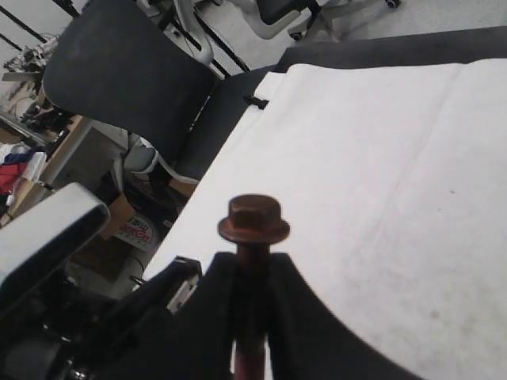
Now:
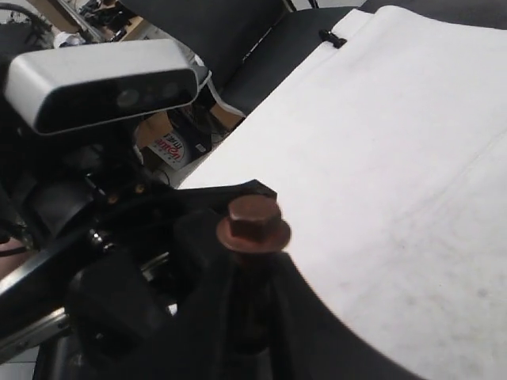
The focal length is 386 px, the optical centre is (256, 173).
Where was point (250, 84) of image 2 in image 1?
[200, 152]
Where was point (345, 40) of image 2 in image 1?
[267, 101]
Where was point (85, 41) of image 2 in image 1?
[31, 148]
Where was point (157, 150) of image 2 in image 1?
[124, 236]
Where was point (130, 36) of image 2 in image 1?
[73, 135]
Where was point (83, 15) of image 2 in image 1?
[25, 123]
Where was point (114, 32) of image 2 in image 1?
[57, 133]
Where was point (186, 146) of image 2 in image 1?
[153, 225]
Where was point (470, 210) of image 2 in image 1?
[405, 236]
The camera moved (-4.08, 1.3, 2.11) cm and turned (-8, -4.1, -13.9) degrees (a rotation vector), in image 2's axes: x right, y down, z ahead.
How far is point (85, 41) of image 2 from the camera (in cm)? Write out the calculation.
Match in image 1: (31, 148)
Lens distortion: small
Corrected for the turn = (31, 148) rotated by (8, 4.1, 13.9) degrees = (79, 45)
Shift in x = 79 − 85 = -6 px, too small to triangulate
Depth ≈ 180.5 cm
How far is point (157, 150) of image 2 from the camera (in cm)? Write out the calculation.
Match in image 1: (124, 236)
Lens distortion: small
Corrected for the turn = (124, 236) rotated by (8, 4.1, 13.9) degrees = (150, 152)
Shift in x = 150 − 157 = -7 px, too small to triangulate
Depth ≈ 203.0 cm
